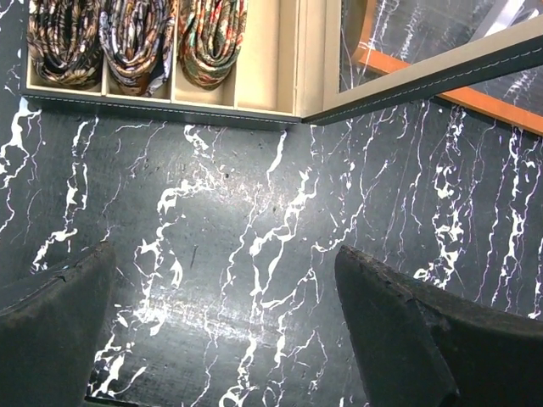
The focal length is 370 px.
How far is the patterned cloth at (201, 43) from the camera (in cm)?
33.4
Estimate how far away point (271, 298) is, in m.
0.400
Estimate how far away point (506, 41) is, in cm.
18.6
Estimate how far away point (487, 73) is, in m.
0.208
